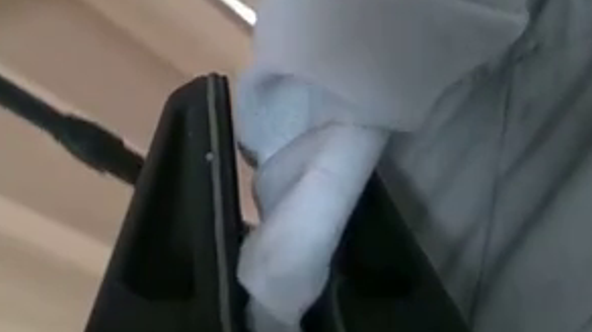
distance the surface at (x=55, y=19) to the surface at (x=49, y=294) (centimetres): 40.7
true distance the surface at (x=197, y=53) to the surface at (x=207, y=13) (centimetres): 5.1
camera-to-surface at (x=144, y=25) distance (centimetres): 64.8
the surface at (x=132, y=84) or the surface at (x=49, y=294) farther away: surface at (x=49, y=294)
camera proximity the surface at (x=197, y=53) vs the surface at (x=74, y=124): surface at (x=74, y=124)
range to the surface at (x=55, y=19) (centimetres): 61.3
point-to-point distance the surface at (x=132, y=84)–the surface at (x=74, y=124) (centimetres): 25.4
the surface at (x=207, y=13) depth (from camera) (centimetres): 66.1
